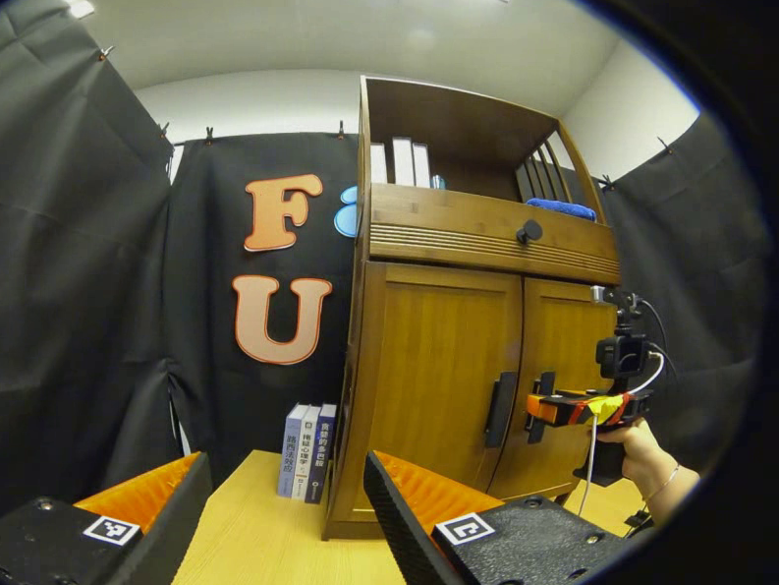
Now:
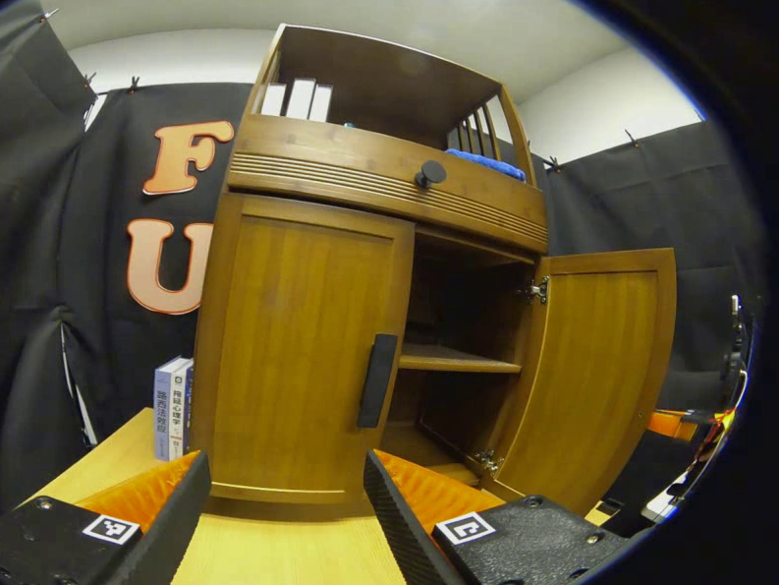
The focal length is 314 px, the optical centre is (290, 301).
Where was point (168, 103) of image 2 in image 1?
[250, 156]
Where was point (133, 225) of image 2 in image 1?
[237, 281]
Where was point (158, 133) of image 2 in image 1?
[248, 187]
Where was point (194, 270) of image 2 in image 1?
[304, 323]
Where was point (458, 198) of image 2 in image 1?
[550, 248]
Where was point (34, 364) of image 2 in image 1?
[142, 412]
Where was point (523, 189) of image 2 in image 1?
[596, 229]
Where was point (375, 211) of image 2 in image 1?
[490, 270]
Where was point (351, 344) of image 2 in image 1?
[479, 384]
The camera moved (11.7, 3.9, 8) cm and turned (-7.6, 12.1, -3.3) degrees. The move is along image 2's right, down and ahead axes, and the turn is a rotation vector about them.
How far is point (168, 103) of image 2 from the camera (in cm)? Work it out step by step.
Same point in image 1: (250, 156)
Lens distortion: too large to triangulate
Depth ≈ 88.0 cm
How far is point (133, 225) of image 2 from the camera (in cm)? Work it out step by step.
Same point in image 1: (237, 281)
Lens distortion: too large to triangulate
Depth ≈ 90.4 cm
